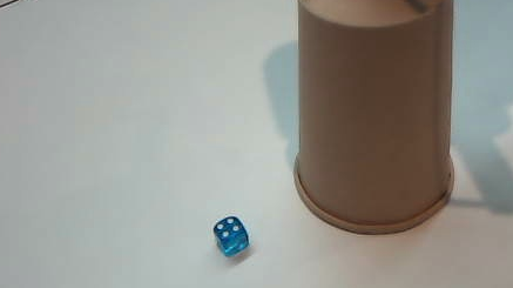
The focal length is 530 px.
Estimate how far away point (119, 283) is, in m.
0.222
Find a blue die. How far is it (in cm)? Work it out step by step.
Location: (230, 233)
Opposite edges: (222, 219), (238, 251)
Span in pixels = √((238 - 222)² + (251 - 219)²) = 36 px
Physical span ≈ 1.5 cm
Depth = focal length · physical span / span in pixels = 530 · 1.5 / 36 = 22.1 cm
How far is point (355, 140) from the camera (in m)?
0.198
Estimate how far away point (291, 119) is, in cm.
27.9
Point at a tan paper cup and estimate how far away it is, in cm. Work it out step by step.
Location: (373, 174)
Opposite edges: (299, 92), (450, 92)
Span in pixels = 450 - 299 = 151 px
Physical span ≈ 5.7 cm
Depth = focal length · physical span / span in pixels = 530 · 5.7 / 151 = 20.0 cm
